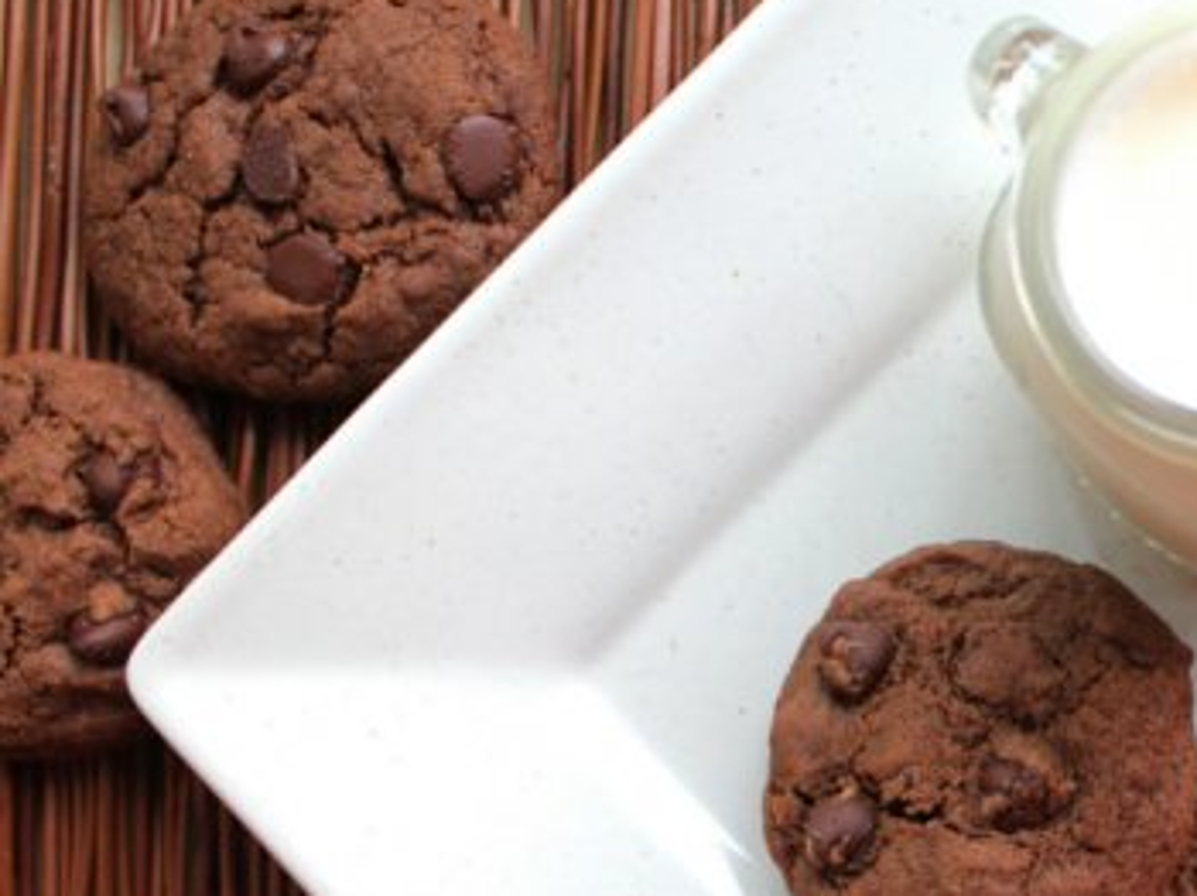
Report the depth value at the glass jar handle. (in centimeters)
Roughly 43.4 cm

